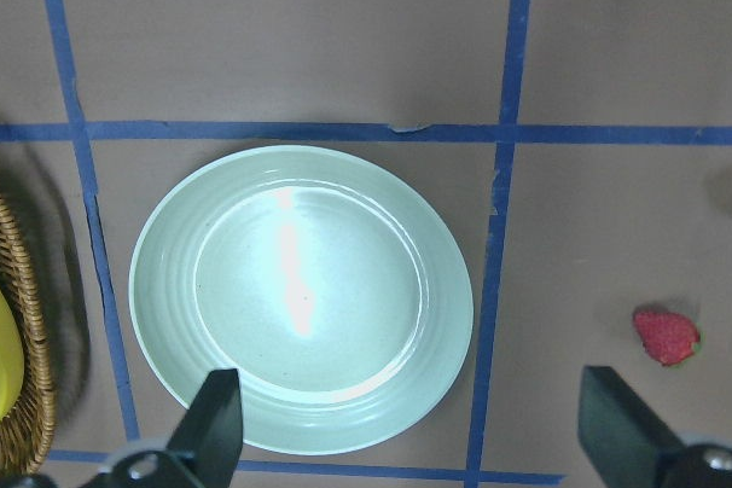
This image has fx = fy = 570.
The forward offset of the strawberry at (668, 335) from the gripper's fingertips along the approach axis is 6 in.
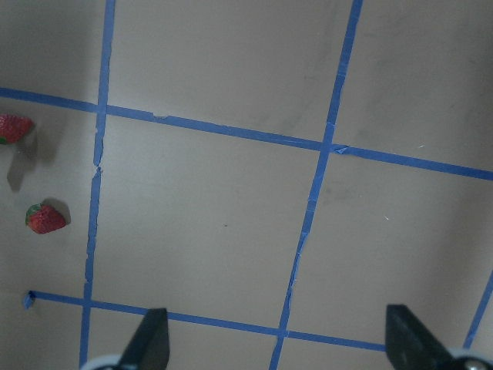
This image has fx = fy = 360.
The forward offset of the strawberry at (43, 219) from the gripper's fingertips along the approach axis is 9 in.
